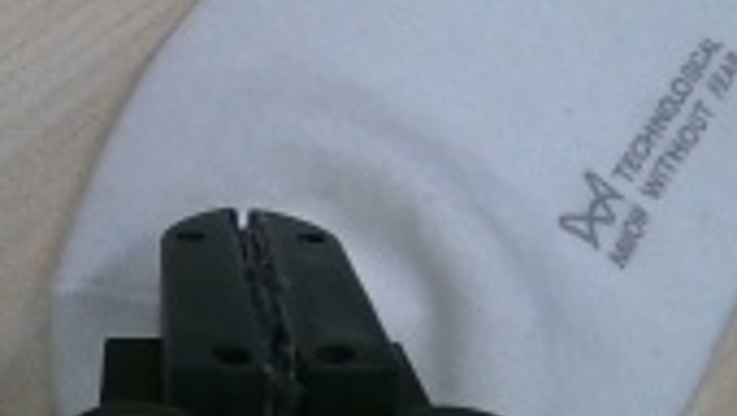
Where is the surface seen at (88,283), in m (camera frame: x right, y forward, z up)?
(-0.034, 0.112, -0.009)

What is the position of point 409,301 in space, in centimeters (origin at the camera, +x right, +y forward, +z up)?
(0.5, 12.3, -1.2)

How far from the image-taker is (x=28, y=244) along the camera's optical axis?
11.1 centimetres

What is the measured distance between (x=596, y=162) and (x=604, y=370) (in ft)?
0.10

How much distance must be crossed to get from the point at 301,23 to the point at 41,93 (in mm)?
39

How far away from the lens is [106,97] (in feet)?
0.40

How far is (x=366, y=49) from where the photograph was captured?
13.9cm

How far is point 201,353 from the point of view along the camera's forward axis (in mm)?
73

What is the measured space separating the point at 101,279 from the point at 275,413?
4.6 centimetres

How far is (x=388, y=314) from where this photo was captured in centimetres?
11.8

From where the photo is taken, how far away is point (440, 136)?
137 millimetres

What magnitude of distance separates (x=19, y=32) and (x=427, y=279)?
0.209ft

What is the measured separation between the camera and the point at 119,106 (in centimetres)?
12.2

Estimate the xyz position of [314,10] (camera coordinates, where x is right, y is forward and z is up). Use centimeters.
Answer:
(-0.8, 13.8, 2.8)

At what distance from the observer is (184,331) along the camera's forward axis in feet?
0.25

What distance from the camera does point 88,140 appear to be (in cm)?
11.9
